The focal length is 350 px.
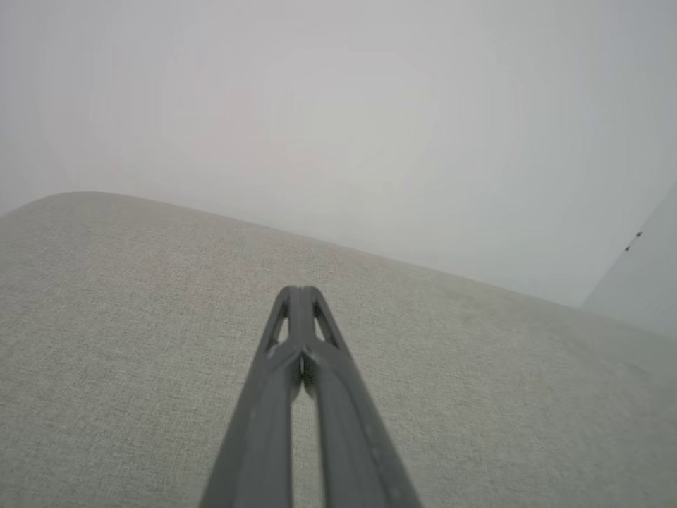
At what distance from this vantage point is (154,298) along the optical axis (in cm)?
29.1

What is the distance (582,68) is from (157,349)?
2.405 ft

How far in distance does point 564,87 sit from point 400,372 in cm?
57.9

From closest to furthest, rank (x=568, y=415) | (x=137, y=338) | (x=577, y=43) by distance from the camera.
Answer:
(x=137, y=338) → (x=568, y=415) → (x=577, y=43)

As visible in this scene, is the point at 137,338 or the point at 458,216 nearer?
the point at 137,338

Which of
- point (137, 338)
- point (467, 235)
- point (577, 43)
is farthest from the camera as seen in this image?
point (467, 235)

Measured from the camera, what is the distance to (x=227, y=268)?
36.4 centimetres

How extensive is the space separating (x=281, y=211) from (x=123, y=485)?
1.695ft

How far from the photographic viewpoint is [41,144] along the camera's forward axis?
54.3cm

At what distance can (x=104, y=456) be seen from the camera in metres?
0.18

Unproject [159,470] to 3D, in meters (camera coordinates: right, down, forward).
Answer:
(-0.101, 0.122, 0.186)

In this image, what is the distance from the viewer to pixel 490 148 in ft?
2.08

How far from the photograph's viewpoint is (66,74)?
498 mm

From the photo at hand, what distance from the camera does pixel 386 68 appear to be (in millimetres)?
552

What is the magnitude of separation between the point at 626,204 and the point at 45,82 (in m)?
1.08

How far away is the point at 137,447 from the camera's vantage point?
0.624ft

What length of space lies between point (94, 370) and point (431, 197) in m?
0.59

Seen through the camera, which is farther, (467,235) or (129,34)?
(467,235)

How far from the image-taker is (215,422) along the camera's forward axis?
21.7 cm

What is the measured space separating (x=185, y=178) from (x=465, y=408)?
1.815ft

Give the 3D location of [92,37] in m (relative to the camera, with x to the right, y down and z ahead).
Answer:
(-0.380, -0.338, 0.478)

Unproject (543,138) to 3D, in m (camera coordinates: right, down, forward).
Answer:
(0.359, -0.204, 0.635)

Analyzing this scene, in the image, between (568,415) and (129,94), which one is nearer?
(568,415)
